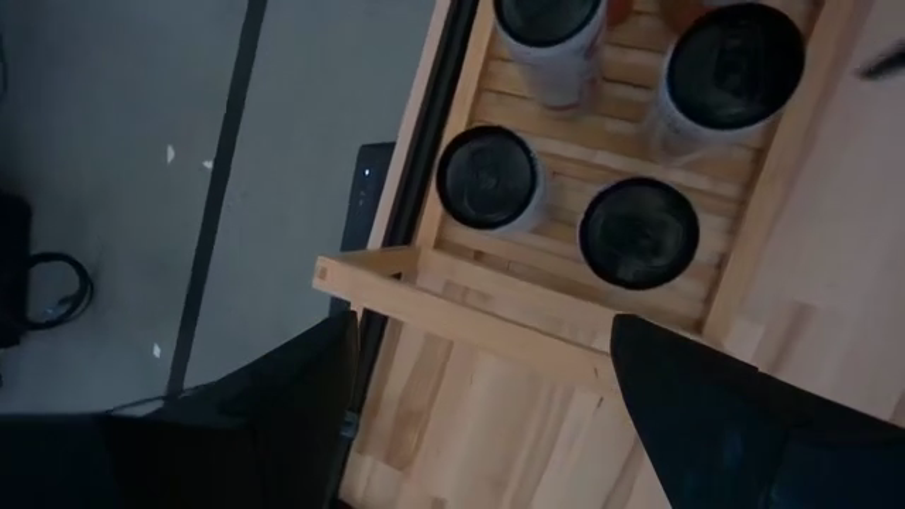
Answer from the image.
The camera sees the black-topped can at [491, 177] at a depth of 24 cm.
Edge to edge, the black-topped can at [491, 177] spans 6 cm.
